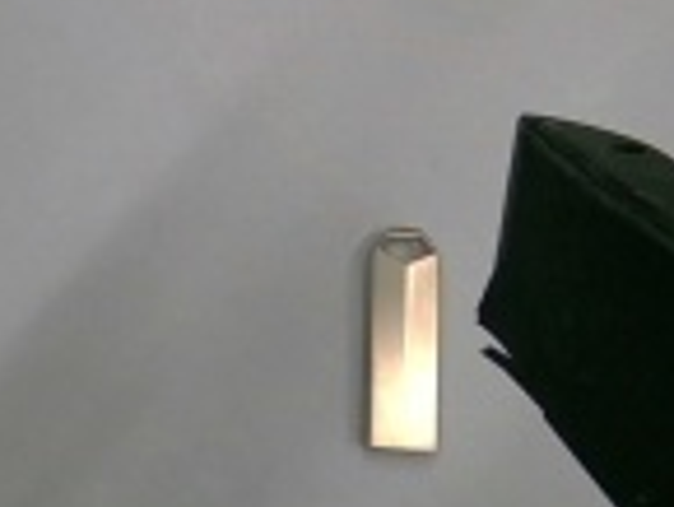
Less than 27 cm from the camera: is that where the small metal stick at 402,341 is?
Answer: yes
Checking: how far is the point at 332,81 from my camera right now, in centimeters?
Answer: approx. 19.3 cm
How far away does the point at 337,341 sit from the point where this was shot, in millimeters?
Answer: approx. 185 mm
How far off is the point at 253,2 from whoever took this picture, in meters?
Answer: approx. 0.191 m
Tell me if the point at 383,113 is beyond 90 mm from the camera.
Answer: yes
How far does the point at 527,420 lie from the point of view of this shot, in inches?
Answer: approx. 7.6 in
